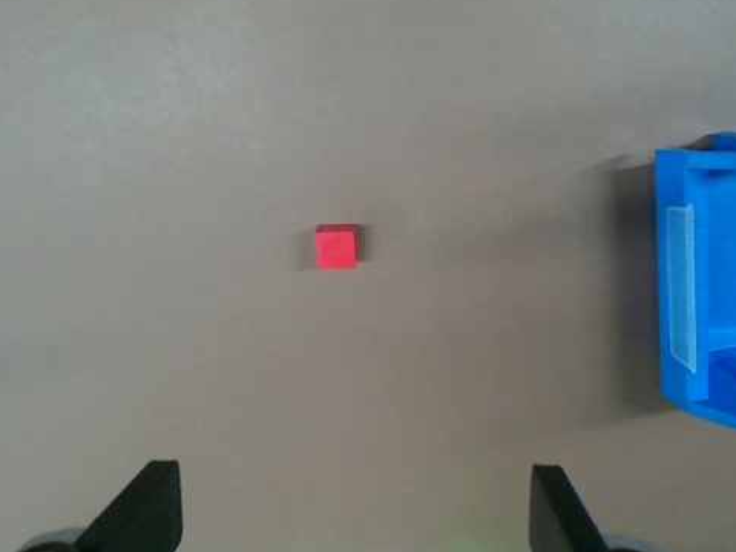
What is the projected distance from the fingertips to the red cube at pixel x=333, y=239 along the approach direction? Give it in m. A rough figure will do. ~0.37 metres
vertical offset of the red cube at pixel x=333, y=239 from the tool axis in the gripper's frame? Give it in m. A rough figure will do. up by 0.06 metres
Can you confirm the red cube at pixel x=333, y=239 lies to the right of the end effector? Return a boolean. false
